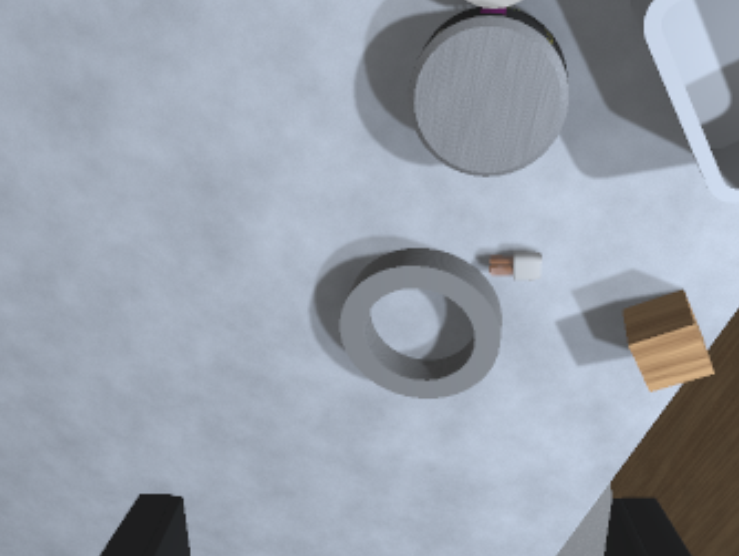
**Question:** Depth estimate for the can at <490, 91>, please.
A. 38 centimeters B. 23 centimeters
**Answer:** A. 38 centimeters

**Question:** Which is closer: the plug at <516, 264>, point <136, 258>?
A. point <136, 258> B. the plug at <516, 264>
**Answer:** B. the plug at <516, 264>

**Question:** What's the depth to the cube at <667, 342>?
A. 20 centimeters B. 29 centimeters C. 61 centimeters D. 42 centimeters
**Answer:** D. 42 centimeters

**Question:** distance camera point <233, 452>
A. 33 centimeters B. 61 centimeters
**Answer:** B. 61 centimeters

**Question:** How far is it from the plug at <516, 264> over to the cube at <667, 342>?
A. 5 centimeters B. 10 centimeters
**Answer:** B. 10 centimeters

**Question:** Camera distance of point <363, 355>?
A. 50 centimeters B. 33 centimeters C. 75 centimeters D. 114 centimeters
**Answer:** A. 50 centimeters

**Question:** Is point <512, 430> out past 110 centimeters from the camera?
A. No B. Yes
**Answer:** A. No

